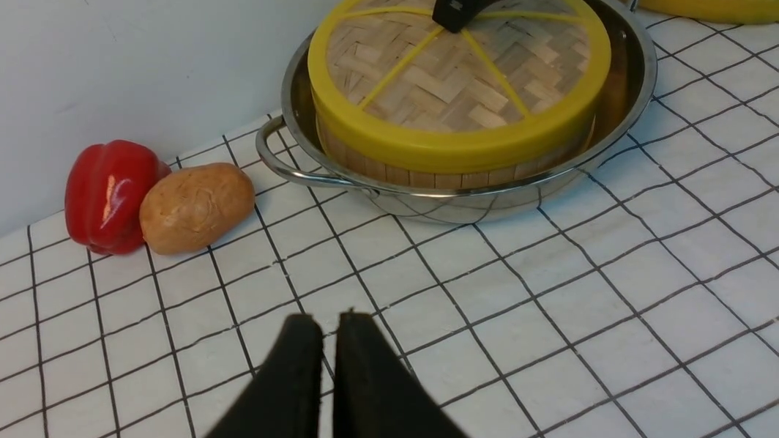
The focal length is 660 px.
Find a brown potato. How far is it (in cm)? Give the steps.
Position in the image: (198, 202)
Endpoints: (143, 234), (248, 177)
Span in the image = sqrt((248 - 143)^2 + (234 - 177)^2) = 119 px
Actual span ≈ 9.0 cm
Distance = focal length * actual span / span in the image = 660 * 9.0 / 119 = 49.9 cm
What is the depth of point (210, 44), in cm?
56.4
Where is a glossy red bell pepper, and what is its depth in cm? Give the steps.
Position in the image: (116, 171)
Endpoints: (90, 250), (131, 142)
Span in the image = sqrt((131 - 90)^2 + (250 - 142)^2) = 116 px
Actual span ≈ 9.0 cm
Distance = focal length * actual span / span in the image = 660 * 9.0 / 116 = 51.2 cm
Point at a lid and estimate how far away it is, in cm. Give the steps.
Position in the image: (445, 101)
Endpoints: (308, 62), (604, 78)
Span in the image = sqrt((604 - 308)^2 + (78 - 62)^2) = 296 px
Actual span ≈ 20.7 cm
Distance = focal length * actual span / span in the image = 660 * 20.7 / 296 = 46.2 cm
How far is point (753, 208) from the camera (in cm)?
45.2
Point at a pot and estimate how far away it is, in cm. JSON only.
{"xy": [461, 206], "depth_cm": 44.4}
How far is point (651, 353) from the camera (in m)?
0.40
